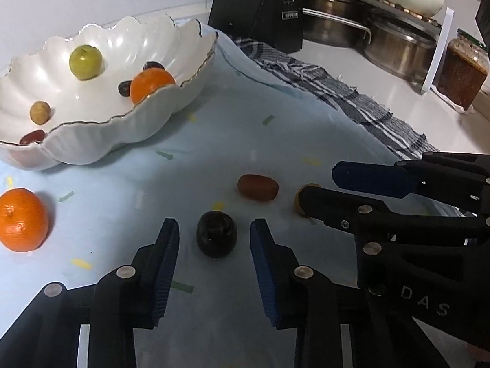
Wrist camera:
Towing the reddish-brown oblong fruit seen at 257,187 and the green fruit seen at 85,62 away from the lens together, is the green fruit seen at 85,62 the trailing one?
no
If the camera moved only as far as the dark round fruit seen at 217,238 is away, would it still fall short of the green fruit seen at 85,62?
yes
In a photo editor, should I drag the dark round fruit seen at 217,238 right or left to bring it horizontally closer to the green fruit seen at 85,62?
left
Turn this photo 90° to the right: does the dark round fruit seen at 217,238 end up above or below the green fruit seen at 85,62?
below
Scanning the photo from the right edge inward, does the mandarin seen at 21,225 show up earlier than the reddish-brown oblong fruit seen at 257,187?
no
Suppose you trimmed away the left half of the picture. Would most of the white scalloped bowl seen at 152,117 remain?
no
